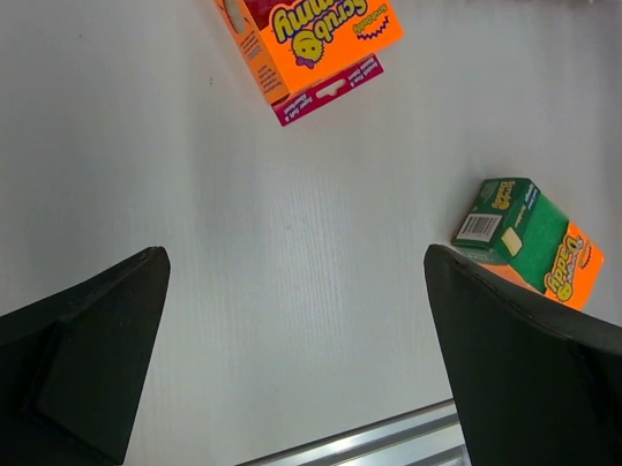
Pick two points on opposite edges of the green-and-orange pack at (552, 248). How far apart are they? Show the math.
Actual span ~ 12.7 cm
Edges: (473, 205), (598, 273)
Span in pixels = sqrt((598 - 473)**2 + (273 - 205)**2) = 142 px
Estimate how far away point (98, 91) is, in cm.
28.5
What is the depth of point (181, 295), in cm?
30.5
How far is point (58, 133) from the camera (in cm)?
27.7
